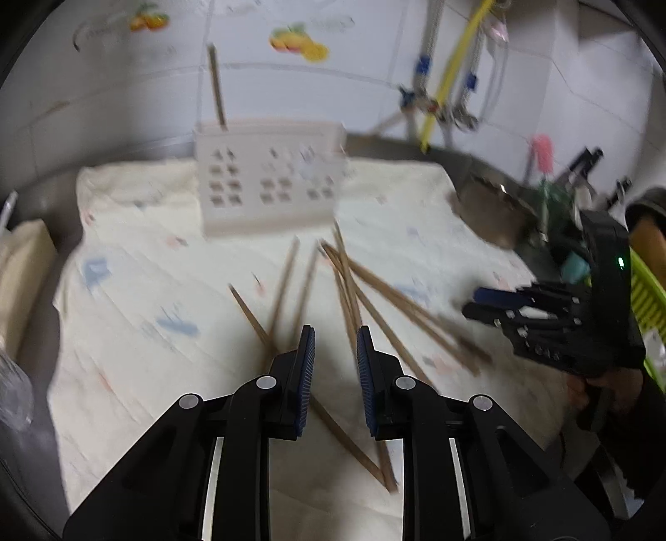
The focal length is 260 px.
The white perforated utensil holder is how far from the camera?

around 11.2 inches

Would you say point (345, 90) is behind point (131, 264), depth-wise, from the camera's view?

yes

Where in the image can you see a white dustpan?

white dustpan not found

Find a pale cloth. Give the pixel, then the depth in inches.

(146, 291), 8.6 inches

